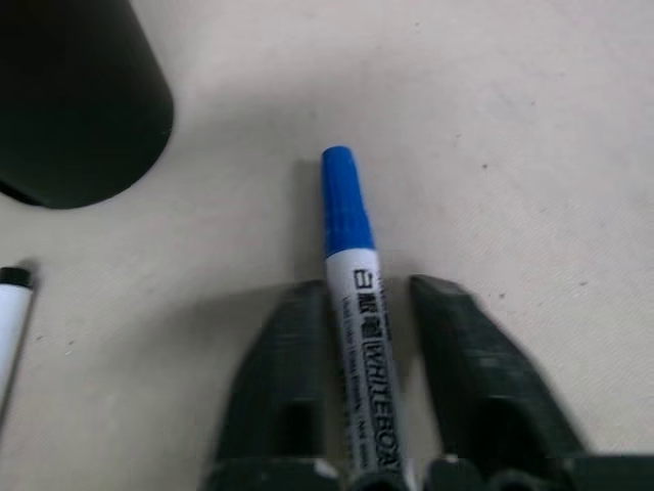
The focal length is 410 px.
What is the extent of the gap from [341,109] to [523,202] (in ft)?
0.218

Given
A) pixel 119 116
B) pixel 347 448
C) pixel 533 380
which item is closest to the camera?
pixel 533 380

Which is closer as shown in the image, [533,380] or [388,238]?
[533,380]

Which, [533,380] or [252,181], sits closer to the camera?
[533,380]

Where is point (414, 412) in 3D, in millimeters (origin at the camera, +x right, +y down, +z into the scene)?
(23, 43, 105)

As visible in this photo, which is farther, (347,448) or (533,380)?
(347,448)

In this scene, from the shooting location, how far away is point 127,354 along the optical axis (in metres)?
0.105

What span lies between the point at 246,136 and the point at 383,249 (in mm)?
59

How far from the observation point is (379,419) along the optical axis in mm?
86

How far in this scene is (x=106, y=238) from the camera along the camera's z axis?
0.119 m

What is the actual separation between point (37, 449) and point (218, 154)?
93mm

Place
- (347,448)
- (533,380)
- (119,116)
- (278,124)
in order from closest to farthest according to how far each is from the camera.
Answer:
(533,380)
(347,448)
(119,116)
(278,124)

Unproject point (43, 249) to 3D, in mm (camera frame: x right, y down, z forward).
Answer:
(-84, 1, 119)

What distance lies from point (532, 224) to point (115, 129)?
0.402 feet

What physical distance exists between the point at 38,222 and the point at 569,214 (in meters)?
0.162

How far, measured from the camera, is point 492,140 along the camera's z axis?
133mm

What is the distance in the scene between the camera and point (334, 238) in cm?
10.5

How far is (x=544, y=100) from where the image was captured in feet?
0.457

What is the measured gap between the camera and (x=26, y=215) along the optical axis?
124mm

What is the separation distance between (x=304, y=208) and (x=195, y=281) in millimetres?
38

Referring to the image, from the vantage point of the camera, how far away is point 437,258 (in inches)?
4.56

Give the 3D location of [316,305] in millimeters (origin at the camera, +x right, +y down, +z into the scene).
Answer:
(-2, 13, 90)

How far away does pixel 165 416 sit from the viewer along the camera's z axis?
9.8 centimetres
